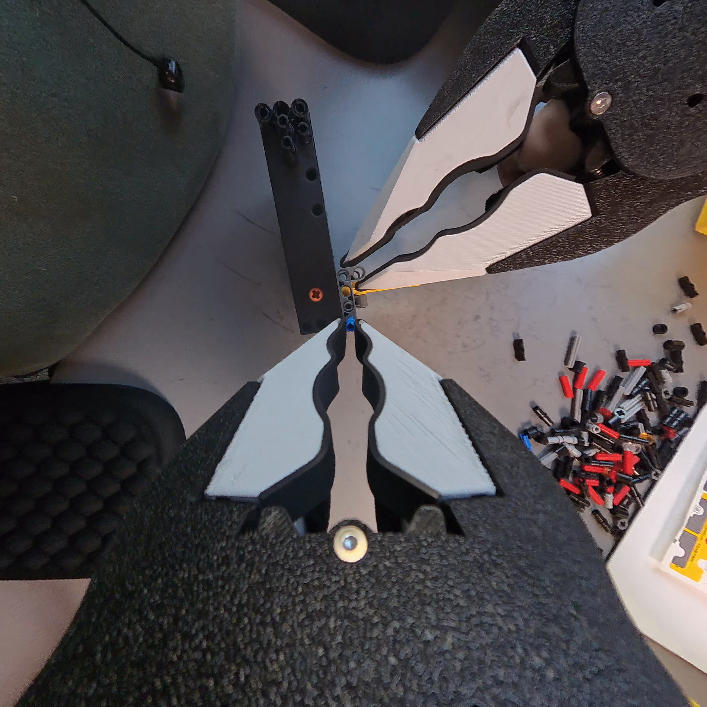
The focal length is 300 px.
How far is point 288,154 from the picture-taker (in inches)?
5.30

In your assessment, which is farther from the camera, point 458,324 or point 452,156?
point 458,324

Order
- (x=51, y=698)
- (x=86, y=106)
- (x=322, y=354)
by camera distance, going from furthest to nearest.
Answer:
(x=86, y=106) → (x=322, y=354) → (x=51, y=698)

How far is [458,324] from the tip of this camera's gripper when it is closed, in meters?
0.099

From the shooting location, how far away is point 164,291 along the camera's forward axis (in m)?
0.213

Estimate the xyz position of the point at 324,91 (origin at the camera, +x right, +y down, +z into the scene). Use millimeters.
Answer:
(-21, -190, 215)

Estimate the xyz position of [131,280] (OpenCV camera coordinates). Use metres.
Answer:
(-0.148, -0.048, 0.198)

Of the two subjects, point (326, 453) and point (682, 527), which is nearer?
point (326, 453)

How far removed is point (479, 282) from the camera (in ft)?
0.709

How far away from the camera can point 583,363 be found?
0.689ft

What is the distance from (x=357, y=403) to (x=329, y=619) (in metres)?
0.172

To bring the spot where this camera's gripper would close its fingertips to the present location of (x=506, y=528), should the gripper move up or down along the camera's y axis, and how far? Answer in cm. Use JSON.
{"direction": "down", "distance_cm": 4.9}

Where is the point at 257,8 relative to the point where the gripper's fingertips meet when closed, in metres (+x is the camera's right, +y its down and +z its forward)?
(-0.069, -0.234, 0.061)

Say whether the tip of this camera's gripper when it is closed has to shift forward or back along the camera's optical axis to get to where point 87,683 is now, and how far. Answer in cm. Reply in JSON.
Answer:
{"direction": "back", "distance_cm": 11.5}

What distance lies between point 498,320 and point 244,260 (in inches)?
7.45

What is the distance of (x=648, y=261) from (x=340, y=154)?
0.238 meters

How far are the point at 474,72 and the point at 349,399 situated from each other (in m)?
0.179

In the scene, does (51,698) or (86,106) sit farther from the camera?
(86,106)

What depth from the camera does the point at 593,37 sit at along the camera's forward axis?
0.094m

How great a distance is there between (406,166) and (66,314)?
20.2 cm

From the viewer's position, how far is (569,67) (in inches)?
3.95

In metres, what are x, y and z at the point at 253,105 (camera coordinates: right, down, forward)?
(-0.072, -0.179, 0.214)

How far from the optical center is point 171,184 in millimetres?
188

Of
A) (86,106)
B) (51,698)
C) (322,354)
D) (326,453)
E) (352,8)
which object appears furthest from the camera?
(352,8)

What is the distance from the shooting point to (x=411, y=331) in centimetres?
21.5

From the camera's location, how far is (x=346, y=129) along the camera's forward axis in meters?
0.215

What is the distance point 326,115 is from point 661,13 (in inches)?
7.22
